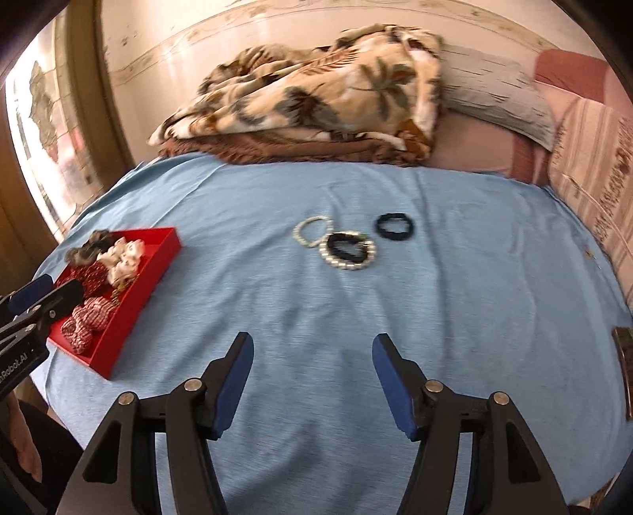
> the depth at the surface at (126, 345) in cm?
21.5 centimetres
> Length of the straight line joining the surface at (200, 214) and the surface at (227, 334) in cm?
27.2 centimetres
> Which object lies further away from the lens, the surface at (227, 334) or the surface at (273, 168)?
The surface at (273, 168)
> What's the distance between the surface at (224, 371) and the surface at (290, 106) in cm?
53.7 centimetres
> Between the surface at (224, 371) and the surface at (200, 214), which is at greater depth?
The surface at (200, 214)
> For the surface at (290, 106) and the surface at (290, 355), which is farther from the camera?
The surface at (290, 106)
